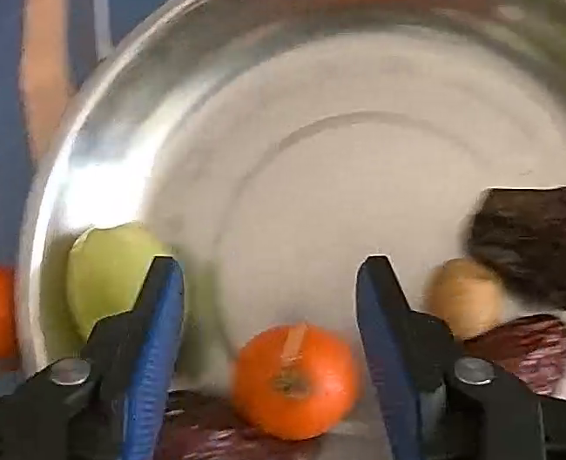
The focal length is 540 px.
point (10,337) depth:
18 centimetres
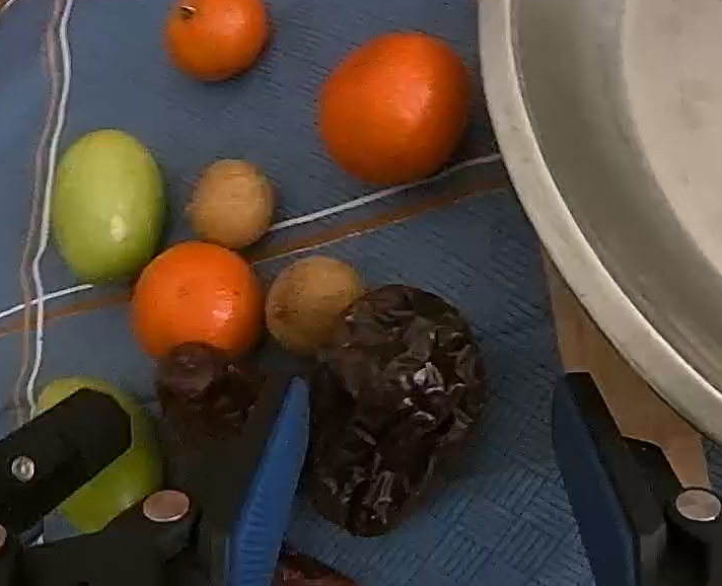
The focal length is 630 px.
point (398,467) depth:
13 centimetres
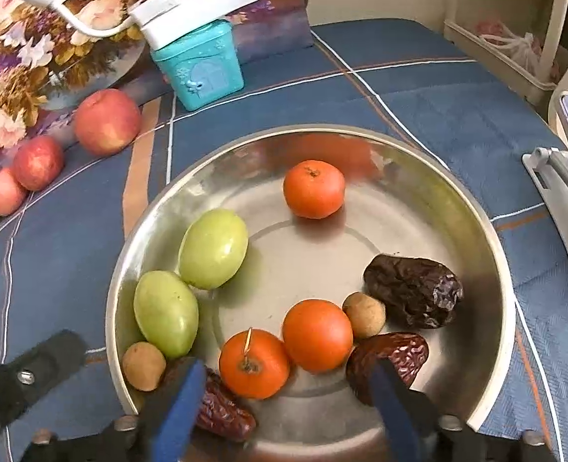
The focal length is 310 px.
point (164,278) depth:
17 centimetres
